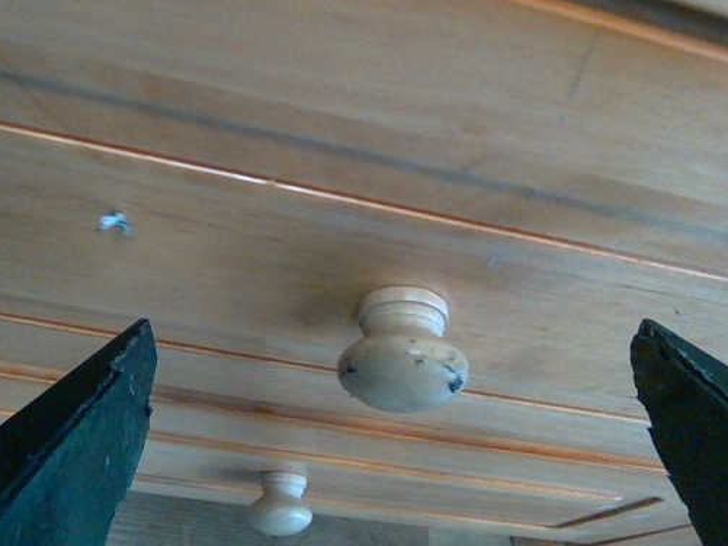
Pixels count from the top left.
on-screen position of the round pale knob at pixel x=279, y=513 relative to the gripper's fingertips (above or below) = below
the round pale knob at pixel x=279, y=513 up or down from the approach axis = down
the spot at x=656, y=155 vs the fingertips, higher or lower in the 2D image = higher
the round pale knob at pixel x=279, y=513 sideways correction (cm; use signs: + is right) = -3.0
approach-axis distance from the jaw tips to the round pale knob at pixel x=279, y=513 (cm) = 5.6
